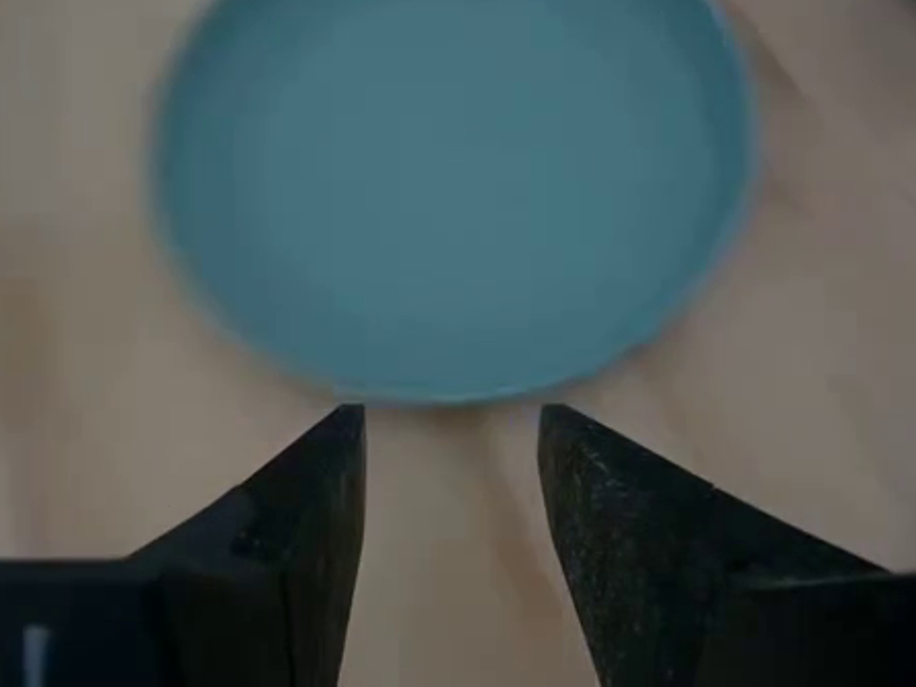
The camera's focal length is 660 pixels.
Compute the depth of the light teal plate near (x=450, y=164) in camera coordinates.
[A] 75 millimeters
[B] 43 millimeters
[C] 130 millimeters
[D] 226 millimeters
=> D
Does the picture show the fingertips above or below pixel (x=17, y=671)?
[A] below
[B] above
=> B
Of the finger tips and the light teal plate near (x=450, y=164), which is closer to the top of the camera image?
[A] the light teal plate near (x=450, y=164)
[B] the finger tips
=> A
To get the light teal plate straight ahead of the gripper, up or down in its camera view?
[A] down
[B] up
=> B
